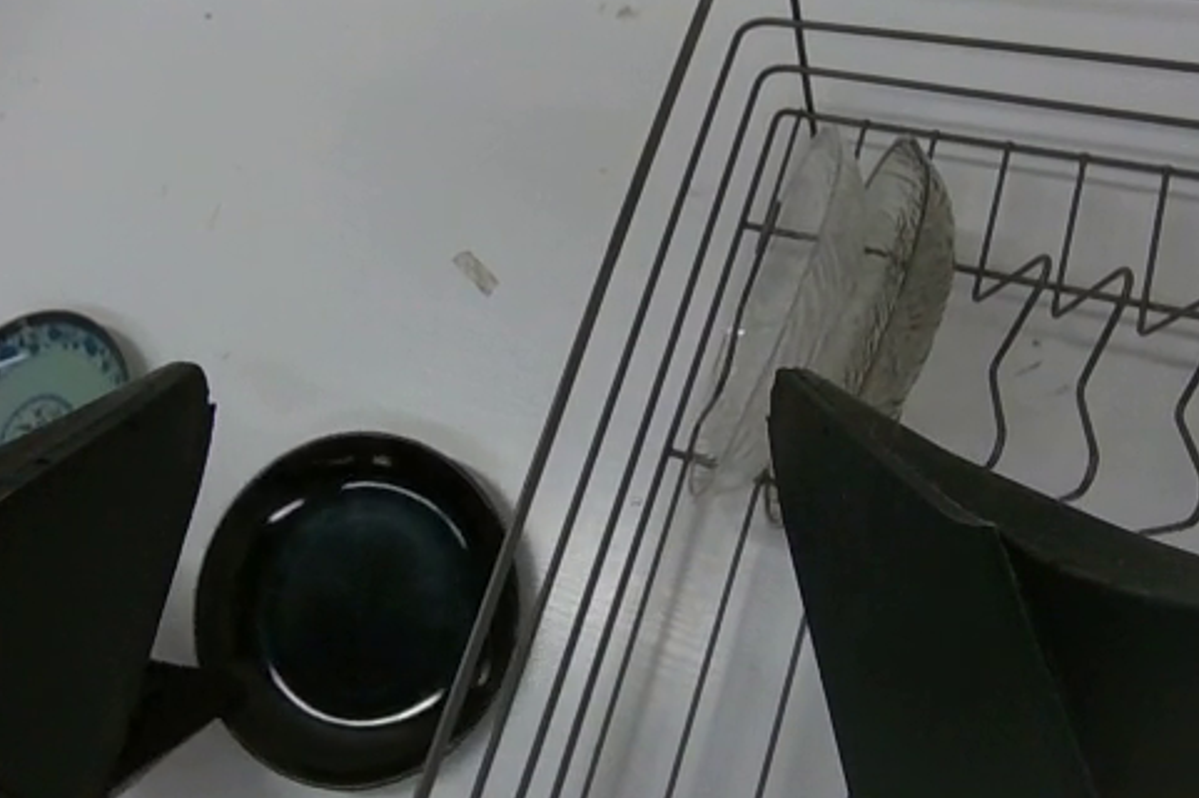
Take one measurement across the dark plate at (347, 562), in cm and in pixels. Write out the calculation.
True size ≈ 14.8 cm
Edges: (275, 768), (394, 437)
Size in the image = √((394 - 275)² + (768 - 437)²) = 352 px
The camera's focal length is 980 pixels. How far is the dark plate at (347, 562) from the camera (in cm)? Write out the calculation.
Depth = focal length · true size / size in the image = 980 · 14.8 / 352 = 41.2 cm
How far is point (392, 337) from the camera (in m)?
0.500
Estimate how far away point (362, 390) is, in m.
0.494
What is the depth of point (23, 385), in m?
0.561
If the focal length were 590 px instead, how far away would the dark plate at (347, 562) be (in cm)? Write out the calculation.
Depth = focal length · true size / size in the image = 590 · 14.8 / 352 = 24.8 cm
